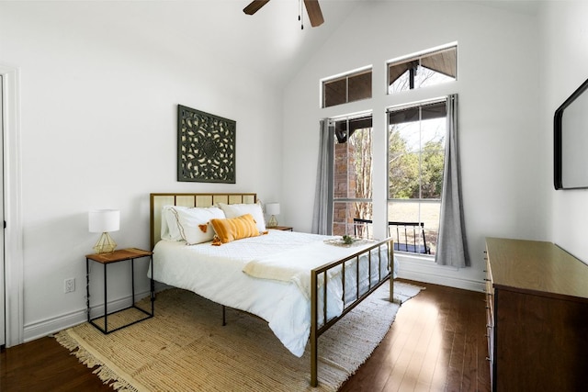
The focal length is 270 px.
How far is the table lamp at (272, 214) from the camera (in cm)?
439.1
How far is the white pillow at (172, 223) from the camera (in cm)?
296.4
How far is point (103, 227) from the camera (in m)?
2.334
